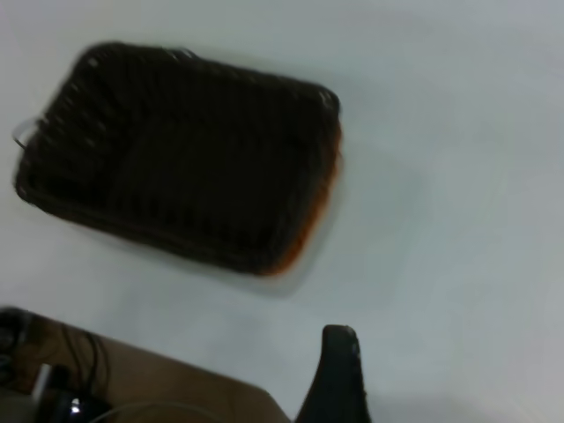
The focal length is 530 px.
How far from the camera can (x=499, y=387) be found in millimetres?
541

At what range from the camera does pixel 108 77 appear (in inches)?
24.67

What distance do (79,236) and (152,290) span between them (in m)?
0.115

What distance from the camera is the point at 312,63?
668 millimetres

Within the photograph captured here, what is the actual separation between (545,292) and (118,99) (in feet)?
1.732

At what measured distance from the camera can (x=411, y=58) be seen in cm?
65.3

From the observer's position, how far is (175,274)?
617mm

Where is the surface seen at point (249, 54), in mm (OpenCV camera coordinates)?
(-35, -206, 682)

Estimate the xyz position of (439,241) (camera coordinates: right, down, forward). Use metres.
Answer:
(0.177, 0.027, 0.589)

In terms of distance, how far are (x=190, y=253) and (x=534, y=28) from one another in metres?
0.487

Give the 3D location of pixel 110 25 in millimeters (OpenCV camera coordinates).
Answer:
(-222, -255, 721)

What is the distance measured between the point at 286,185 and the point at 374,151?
11.1 centimetres

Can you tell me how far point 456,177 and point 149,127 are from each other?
1.216 ft

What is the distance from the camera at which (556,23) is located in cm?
64.4

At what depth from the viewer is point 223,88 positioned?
1.892ft

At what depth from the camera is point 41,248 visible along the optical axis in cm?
64.7

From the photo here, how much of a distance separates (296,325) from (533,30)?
0.448 meters

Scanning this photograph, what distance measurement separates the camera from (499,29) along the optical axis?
64.9cm
